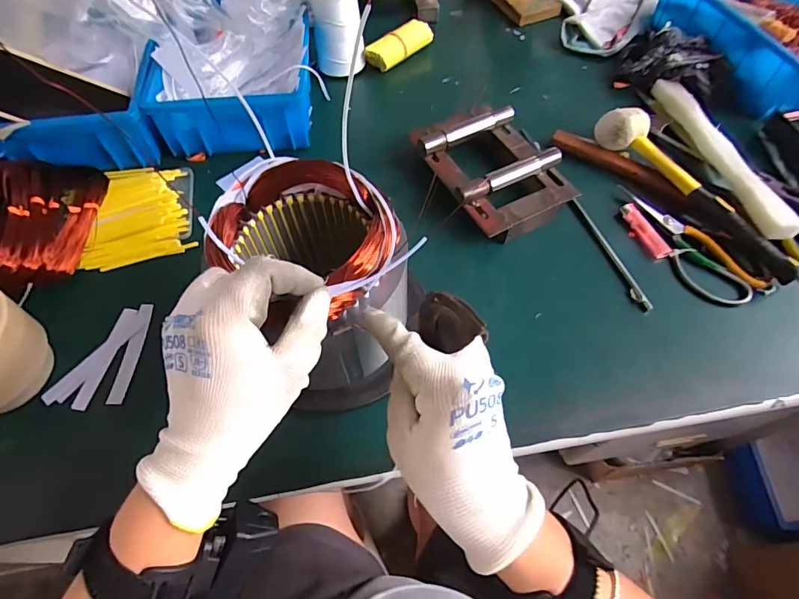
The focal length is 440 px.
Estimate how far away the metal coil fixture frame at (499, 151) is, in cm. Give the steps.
Endpoints: (426, 193), (579, 193)
Physical size ≈ 19.2 cm
Size in pixels = 579 − 426 = 153 px
Distance from the camera = focal length × physical size / size in pixels = 440 × 19.2 / 153 = 55.2 cm
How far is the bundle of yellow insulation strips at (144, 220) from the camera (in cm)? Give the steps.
Endpoints: (85, 244), (198, 244)
Physical size ≈ 13.9 cm
Size in pixels = 198 − 85 = 113 px
Distance from the camera = focal length × physical size / size in pixels = 440 × 13.9 / 113 = 54.1 cm
